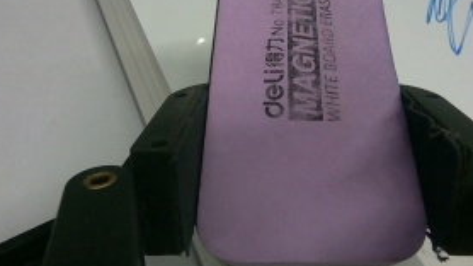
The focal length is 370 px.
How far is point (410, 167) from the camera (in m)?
0.08
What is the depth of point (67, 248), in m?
0.05
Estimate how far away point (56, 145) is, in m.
0.17
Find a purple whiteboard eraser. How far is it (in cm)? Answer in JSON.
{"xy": [310, 198], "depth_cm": 7.7}
